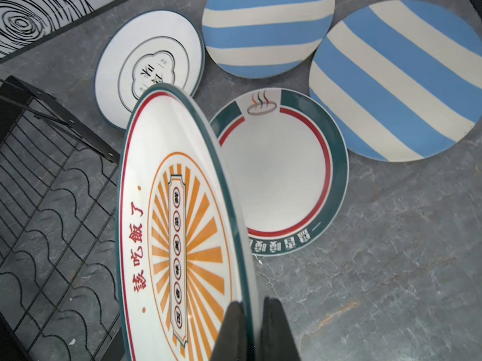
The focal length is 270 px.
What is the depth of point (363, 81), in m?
0.350
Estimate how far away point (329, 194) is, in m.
0.330
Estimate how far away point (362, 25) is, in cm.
36.2
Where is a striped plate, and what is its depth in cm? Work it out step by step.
Pixel: (399, 71)
Endpoints: (356, 11), (450, 145)
Span in the image = √((450 − 356)² + (145 − 11)²) = 164 px
Actual span ≈ 20.0 cm
Distance from the camera = focal length × actual span / span in the image = 270 × 20.0 / 164 = 32.9 cm
